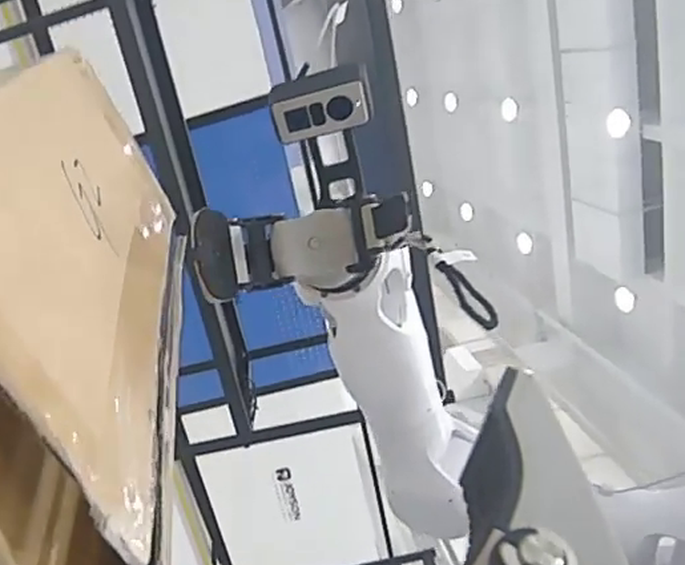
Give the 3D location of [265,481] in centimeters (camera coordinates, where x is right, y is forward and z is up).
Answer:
(-44.6, 375.7, -119.8)

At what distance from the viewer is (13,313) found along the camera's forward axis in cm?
15.8

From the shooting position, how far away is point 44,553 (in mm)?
159

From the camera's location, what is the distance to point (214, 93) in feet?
10.075

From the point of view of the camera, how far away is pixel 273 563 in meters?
4.009

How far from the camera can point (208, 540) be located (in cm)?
387.2

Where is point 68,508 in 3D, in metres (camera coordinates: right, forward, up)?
(-0.083, 0.180, -0.070)

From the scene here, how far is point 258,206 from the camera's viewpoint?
3200 mm

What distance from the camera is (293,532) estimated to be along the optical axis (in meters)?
3.936

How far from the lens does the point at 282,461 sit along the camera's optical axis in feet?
12.233

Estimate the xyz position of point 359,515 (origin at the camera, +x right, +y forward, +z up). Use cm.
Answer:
(12.1, 397.6, -144.9)

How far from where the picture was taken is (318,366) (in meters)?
3.434
